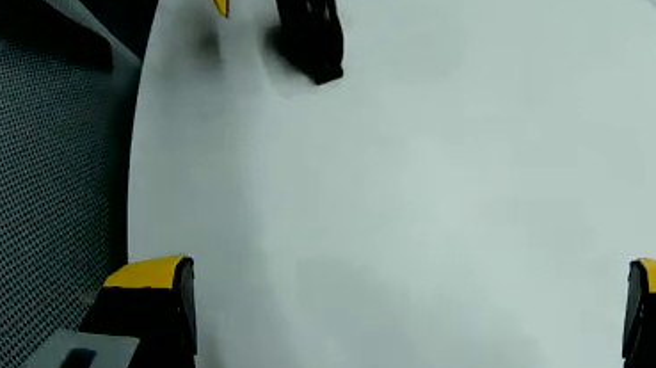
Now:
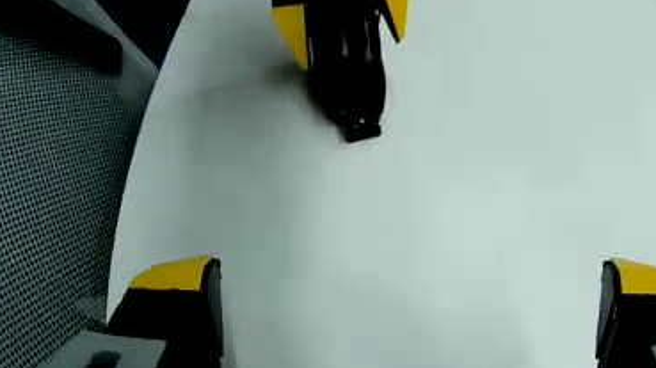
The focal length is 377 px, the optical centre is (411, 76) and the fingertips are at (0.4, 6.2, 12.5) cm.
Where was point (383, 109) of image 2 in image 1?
[342, 57]
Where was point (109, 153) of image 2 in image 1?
[107, 145]
